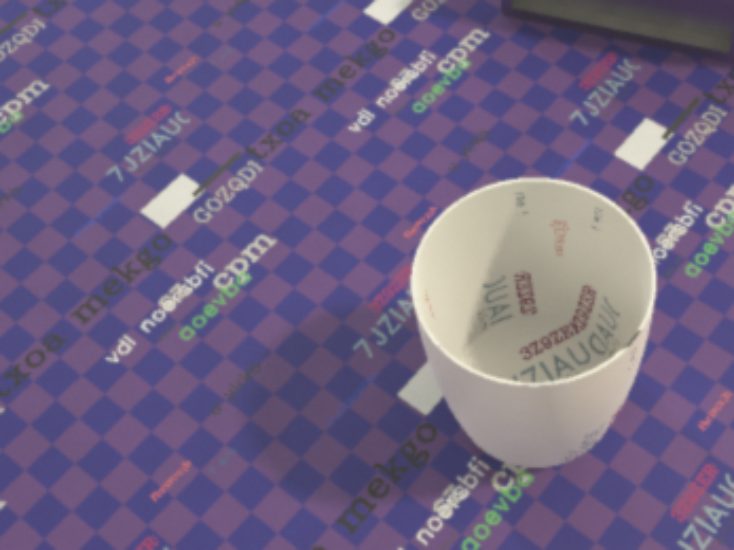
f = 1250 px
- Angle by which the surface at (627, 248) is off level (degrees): 88
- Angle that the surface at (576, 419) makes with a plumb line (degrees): 5
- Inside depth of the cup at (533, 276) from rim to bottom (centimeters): 8
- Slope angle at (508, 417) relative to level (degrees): 86
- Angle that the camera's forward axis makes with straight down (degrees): 33
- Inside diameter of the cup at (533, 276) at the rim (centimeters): 8
